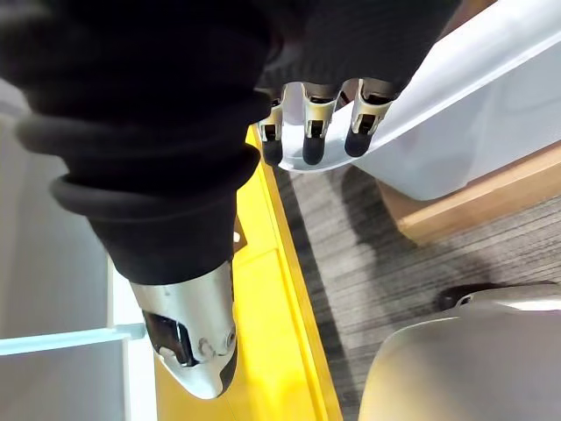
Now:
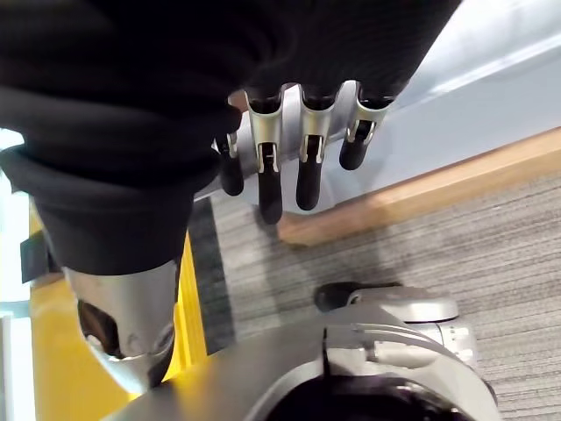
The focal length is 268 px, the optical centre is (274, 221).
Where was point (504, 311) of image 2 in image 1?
out of view
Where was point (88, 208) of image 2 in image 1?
on the gripper
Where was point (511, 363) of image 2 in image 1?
out of view
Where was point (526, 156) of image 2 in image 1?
out of view
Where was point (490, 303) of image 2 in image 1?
out of view
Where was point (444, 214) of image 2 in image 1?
out of view
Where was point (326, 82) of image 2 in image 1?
on the gripper
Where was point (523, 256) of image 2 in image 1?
out of view
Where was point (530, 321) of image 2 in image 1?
out of view
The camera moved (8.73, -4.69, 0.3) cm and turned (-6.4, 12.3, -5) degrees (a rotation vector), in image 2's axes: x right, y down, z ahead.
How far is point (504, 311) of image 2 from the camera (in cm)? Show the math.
Match in image 1: out of view, so can't triangulate
Depth ≈ 45.4 cm
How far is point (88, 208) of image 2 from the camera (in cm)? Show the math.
Match in image 1: it moves with the camera, so can't triangulate
Depth ≈ 5.5 cm
